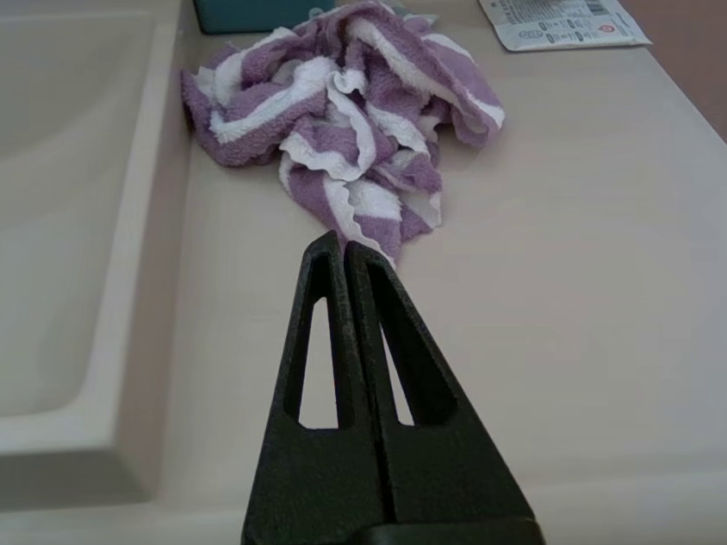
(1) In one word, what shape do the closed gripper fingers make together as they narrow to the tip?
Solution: Triangle
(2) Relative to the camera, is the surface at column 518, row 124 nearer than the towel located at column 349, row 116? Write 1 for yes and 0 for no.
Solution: 0
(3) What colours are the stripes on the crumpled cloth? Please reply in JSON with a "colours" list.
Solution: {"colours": ["purple", "white"]}
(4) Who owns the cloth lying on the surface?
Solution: Can't tell from the photo.
